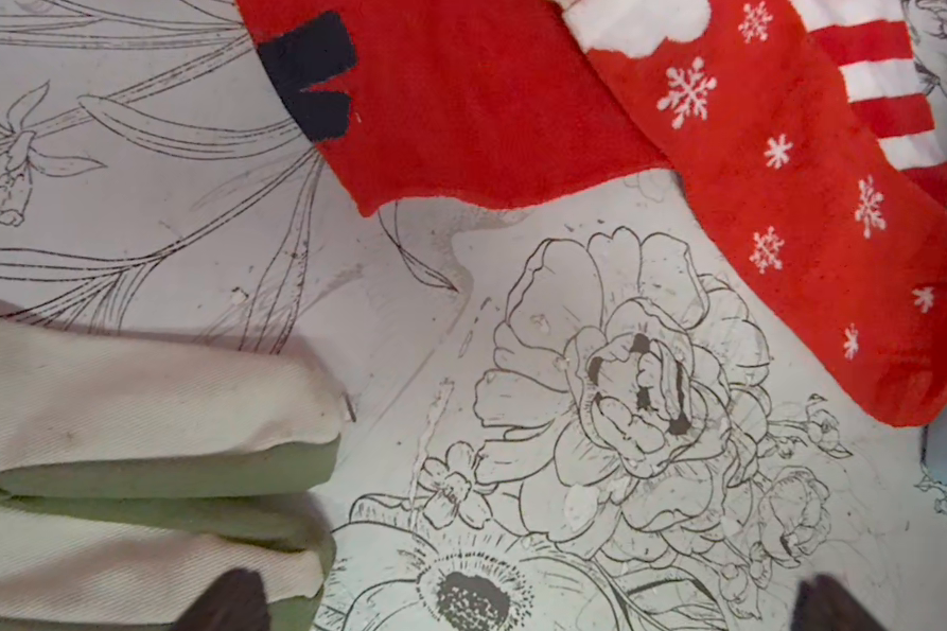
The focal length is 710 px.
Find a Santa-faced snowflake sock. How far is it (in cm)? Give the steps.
Pixel: (839, 242)
Endpoints: (683, 178), (831, 59)
Size in the image = √((831 − 683)² + (178 − 59)²) = 190 px
Actual size ≈ 7.3 cm
Distance = focal length × actual size ÷ size in the image = 710 × 7.3 ÷ 190 = 27.3 cm
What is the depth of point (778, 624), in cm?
24.2
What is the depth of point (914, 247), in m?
0.277
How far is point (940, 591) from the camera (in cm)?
26.4
